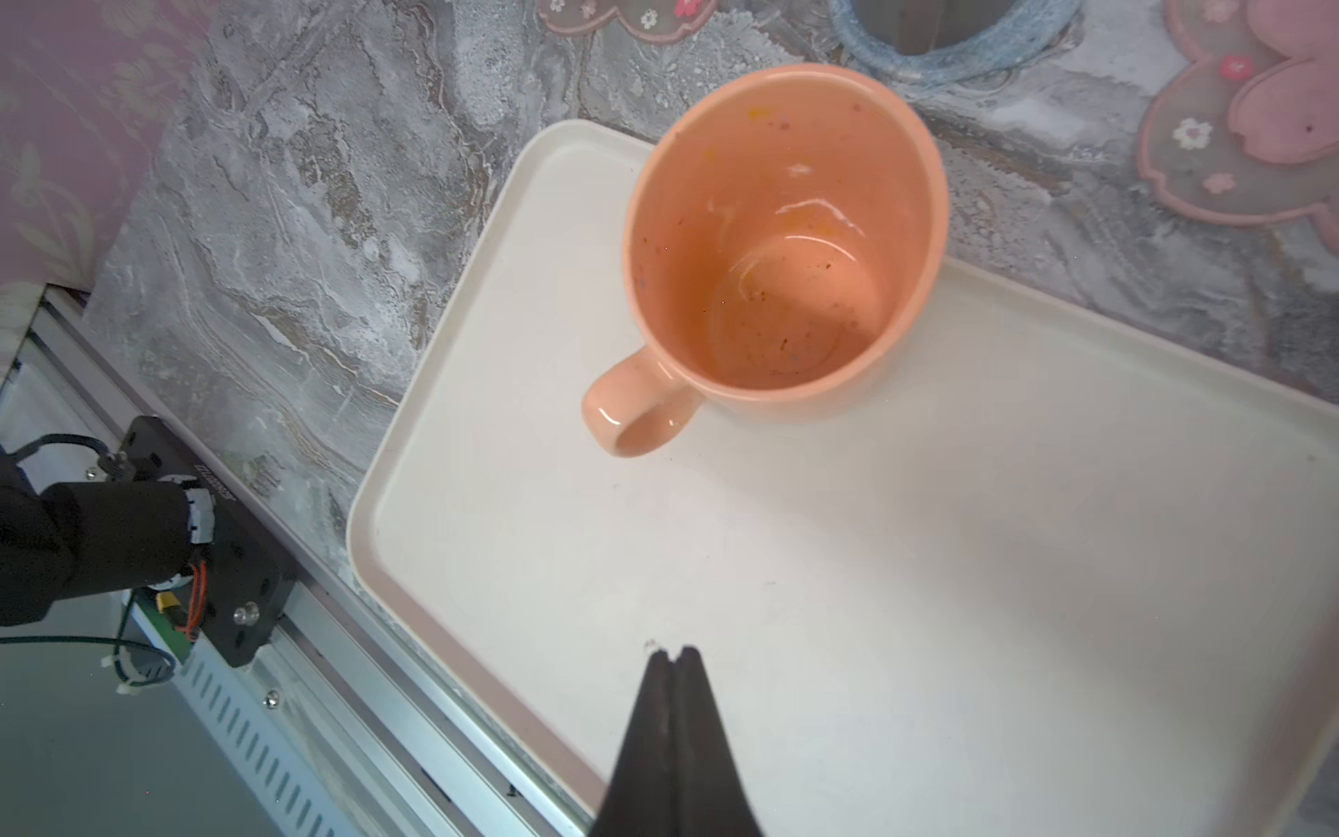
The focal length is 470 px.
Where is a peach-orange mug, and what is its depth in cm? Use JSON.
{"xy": [788, 228], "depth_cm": 20.3}
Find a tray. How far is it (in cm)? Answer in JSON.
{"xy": [997, 588], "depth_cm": 18.3}
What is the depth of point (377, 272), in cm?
30.7
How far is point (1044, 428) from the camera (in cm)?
18.4
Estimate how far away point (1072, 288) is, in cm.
19.0
